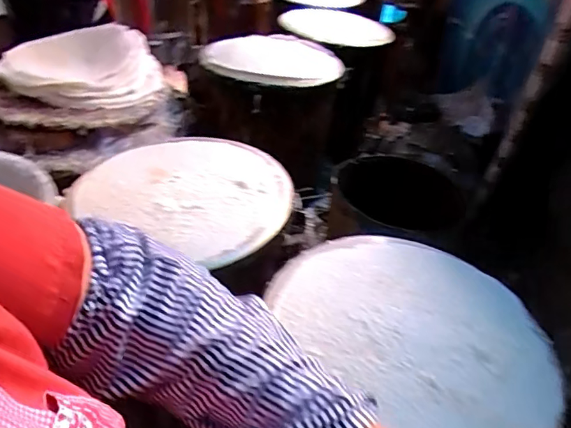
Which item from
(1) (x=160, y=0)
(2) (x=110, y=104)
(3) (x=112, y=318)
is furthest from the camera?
(1) (x=160, y=0)

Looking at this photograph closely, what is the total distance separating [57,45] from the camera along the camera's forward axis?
1234mm

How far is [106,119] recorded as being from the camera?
1117 millimetres

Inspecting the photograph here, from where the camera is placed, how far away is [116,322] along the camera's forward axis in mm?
303

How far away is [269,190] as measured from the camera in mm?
817

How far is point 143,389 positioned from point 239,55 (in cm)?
110.2

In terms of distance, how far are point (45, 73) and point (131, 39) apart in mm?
236

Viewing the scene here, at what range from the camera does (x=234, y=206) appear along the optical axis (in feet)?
2.52

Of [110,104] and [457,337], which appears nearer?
[457,337]

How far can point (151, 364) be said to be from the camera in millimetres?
313

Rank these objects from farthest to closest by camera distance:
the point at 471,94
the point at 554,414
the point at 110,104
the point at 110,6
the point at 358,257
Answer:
the point at 110,6, the point at 471,94, the point at 110,104, the point at 358,257, the point at 554,414

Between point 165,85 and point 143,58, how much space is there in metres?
0.09

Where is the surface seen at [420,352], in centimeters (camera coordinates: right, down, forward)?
(16.3, 16.7, 56.9)

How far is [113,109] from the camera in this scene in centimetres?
112.2

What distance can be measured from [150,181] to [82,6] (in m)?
1.23

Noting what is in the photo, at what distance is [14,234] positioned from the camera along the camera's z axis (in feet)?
0.83

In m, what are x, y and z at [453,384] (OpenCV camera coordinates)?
(0.194, 0.196, 0.542)

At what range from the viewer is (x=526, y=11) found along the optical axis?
1.42 m

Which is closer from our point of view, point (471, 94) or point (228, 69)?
point (228, 69)

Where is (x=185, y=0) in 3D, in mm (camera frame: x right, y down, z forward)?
(-477, -1013, 2229)

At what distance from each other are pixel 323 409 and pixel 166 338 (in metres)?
0.11

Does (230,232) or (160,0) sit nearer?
(230,232)

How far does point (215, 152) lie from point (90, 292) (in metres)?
0.64
